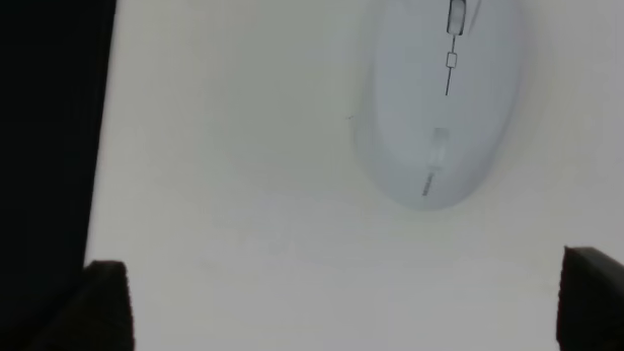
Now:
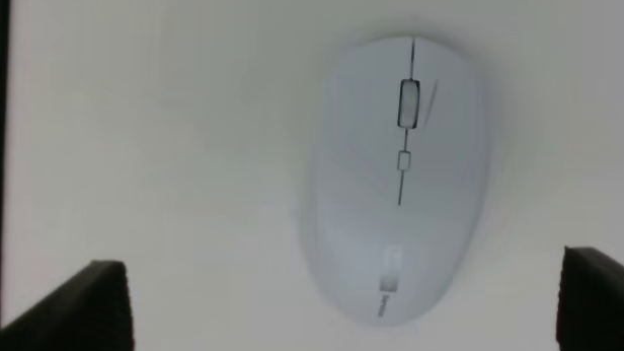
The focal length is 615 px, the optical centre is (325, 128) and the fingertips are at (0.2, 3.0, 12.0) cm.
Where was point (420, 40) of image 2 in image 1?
out of view
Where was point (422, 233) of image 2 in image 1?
[464, 123]
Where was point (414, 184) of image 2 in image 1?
[460, 80]
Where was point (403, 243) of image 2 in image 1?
[448, 130]
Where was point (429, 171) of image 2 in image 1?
[470, 75]
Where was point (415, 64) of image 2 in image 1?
out of view
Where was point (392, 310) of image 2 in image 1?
[435, 191]
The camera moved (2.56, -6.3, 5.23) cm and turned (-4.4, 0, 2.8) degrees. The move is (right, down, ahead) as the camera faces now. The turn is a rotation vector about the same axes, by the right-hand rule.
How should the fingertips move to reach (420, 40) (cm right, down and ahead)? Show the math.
Match in image 1: out of view, so can't triangulate
Depth by eye ≈ 20.9 cm
Right of the camera = (x - centre x) * depth / focal length = (420 - 325) * 20.9 / 615 = 3.2 cm
Down from the camera = (y - centre y) * depth / focal length = (40 - 128) * 20.9 / 615 = -3.0 cm
From the fingertips = (right, down, depth) - fingertips = (3.2, -3.0, 20.9) - (0.2, 3.0, 12.0) = (3.0, -6.0, 8.9) cm
Is that point where the fingertips would close? no
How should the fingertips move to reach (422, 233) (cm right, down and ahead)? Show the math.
Match in image 1: (464, 123)
Lens distortion: small
Corrected for the turn = (464, 123) rotated by (4.4, 0, -2.8) degrees = (463, 69)
Shift in y = 69 - 233 = -164 px
Pixels from centre = 69 - 128 = -59 px
Depth = (focal length * move down - pixels from centre * move ahead) / shift = (615 * (-6.3) - (-59) * 5.23) / (-164) = (-3874.5 - (-308.57)) / (-164) = -3565.93 / (-164) = 21.7 cm
Right of the camera = (x - centre x) * depth / focal length = (422 - 325) * 21.7 / 615 = 3.4 cm
Down from the camera = (y - centre y) * depth / focal length = (233 - 128) * 21.7 / 615 = 3.7 cm
From the fingertips = (right, down, depth) - fingertips = (3.4, 3.7, 21.7) - (0.2, 3.0, 12.0) = (3.2, 0.7, 9.7) cm
Is that point where the fingertips would close? no
